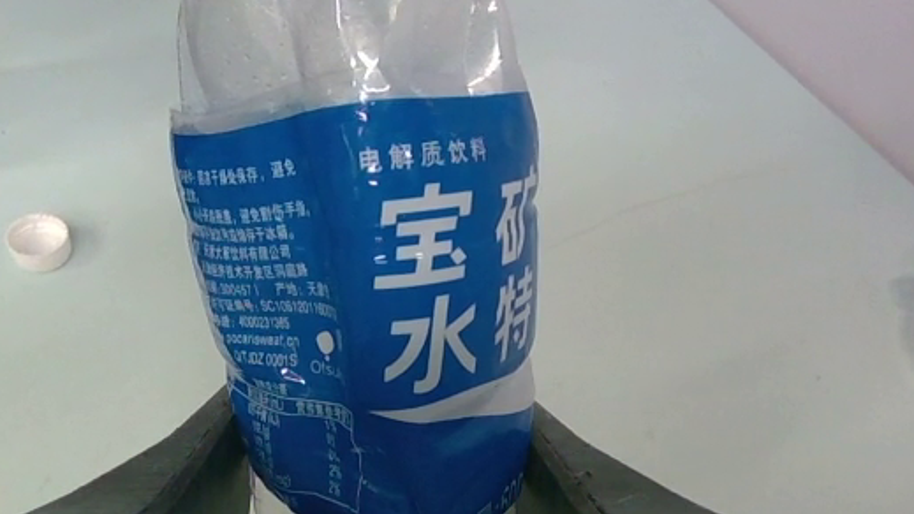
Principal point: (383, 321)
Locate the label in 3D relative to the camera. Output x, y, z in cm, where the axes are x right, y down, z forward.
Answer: (-0.3, -0.3, 8.8)
